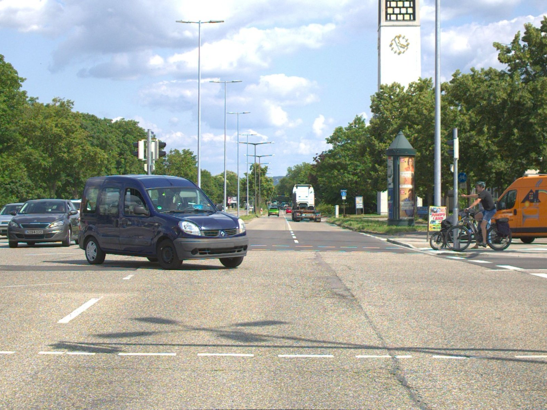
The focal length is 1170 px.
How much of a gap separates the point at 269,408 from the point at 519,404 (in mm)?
1813

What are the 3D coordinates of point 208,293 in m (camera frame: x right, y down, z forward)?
(-0.90, 1.22, 16.16)

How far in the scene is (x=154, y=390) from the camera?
874 cm

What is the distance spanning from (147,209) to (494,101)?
114ft

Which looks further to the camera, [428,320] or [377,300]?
[377,300]

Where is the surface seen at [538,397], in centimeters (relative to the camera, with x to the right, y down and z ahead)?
(195, 141, 865)

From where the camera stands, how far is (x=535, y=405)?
8302 mm

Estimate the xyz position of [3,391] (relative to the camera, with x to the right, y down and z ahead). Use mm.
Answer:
(-1949, 1338, 8454)

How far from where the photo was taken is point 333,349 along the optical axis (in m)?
11.0

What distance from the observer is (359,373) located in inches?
378

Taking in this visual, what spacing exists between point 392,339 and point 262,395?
3417 mm

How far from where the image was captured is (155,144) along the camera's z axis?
35578 mm

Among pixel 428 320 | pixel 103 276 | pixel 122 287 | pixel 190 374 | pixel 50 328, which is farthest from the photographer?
pixel 103 276

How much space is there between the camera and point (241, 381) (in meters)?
9.17

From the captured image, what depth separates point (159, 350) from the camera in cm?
1074

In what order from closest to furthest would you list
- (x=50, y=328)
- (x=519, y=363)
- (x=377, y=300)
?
1. (x=519, y=363)
2. (x=50, y=328)
3. (x=377, y=300)

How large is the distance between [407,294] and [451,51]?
2591 cm

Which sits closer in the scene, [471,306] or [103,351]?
[103,351]

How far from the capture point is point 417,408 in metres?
8.25

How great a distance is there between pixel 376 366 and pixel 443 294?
643 centimetres

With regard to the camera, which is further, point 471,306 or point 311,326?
point 471,306

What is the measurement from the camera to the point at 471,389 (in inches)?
355

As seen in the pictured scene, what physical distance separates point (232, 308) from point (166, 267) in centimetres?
705
